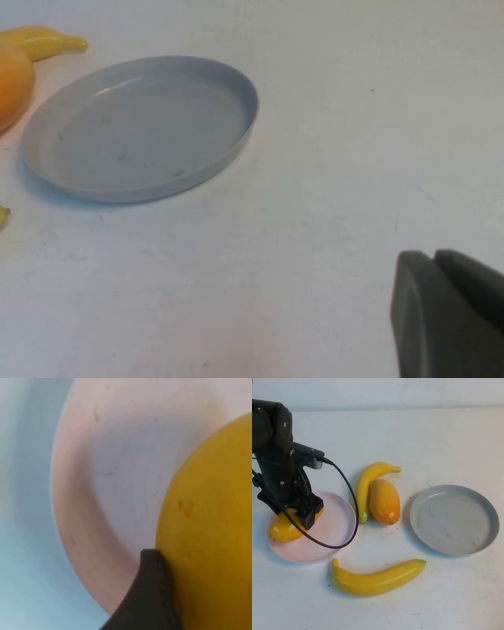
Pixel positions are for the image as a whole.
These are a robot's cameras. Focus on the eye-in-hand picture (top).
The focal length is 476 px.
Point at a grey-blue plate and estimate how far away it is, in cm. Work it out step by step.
Location: (142, 127)
Opposite edges: (22, 160), (258, 101)
Apparent size = √((258 - 22)² + (160 - 101)²) = 243 px
Physical size ≈ 18.4 cm
Distance from the camera = focal length · physical size / apparent size = 476 · 18.4 / 243 = 36.0 cm
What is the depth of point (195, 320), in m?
0.259
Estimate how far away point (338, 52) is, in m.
0.465
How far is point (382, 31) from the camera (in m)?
0.489
